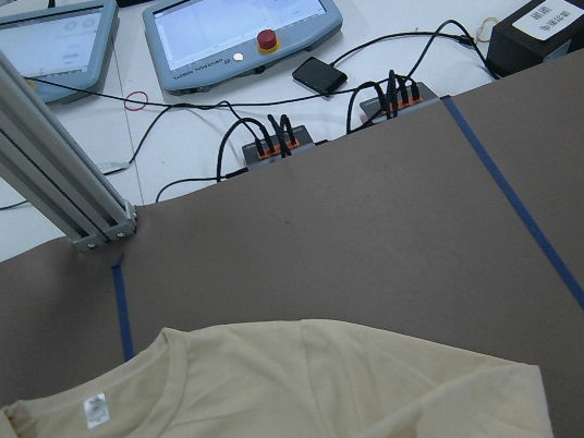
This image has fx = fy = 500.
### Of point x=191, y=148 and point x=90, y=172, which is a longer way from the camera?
point x=191, y=148

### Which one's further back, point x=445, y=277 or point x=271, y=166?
point x=271, y=166

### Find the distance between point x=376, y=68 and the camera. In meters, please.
around 0.750 m

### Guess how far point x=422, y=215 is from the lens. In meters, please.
around 0.501 m

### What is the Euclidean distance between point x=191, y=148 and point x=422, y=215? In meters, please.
around 0.372 m

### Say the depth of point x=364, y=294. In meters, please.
around 0.471 m

